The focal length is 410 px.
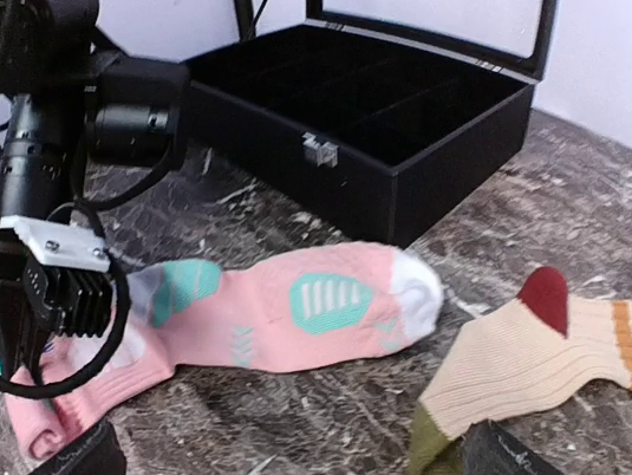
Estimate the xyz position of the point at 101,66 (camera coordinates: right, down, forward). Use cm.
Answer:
(-12.7, -10.3, 20.3)

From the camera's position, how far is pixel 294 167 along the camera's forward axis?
312 mm

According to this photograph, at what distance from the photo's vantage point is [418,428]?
17.6 centimetres

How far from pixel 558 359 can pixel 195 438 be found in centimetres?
21.8

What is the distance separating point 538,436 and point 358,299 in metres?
0.13

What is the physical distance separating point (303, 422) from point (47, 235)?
0.536 feet

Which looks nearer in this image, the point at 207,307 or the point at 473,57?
the point at 207,307

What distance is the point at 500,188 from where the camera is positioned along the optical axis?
34.7 centimetres

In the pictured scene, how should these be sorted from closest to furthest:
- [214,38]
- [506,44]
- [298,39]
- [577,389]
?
[577,389] < [506,44] < [298,39] < [214,38]

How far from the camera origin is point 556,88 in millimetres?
462

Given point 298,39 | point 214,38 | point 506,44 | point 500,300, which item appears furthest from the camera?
point 214,38

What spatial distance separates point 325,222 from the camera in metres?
0.32

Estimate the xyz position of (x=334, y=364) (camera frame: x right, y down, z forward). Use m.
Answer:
(0.011, 0.074, 0.229)

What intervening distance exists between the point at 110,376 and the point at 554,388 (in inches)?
10.37

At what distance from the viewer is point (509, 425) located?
0.19 meters

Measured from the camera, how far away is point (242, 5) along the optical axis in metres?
0.77

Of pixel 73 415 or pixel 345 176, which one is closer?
pixel 73 415

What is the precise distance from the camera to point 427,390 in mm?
192

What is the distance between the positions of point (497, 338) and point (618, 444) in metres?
0.10

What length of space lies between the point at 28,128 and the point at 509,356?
322mm

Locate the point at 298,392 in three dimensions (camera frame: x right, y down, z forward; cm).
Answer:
(-0.9, 8.7, 21.6)

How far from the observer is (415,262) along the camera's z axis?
246mm

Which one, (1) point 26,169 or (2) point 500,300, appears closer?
(1) point 26,169
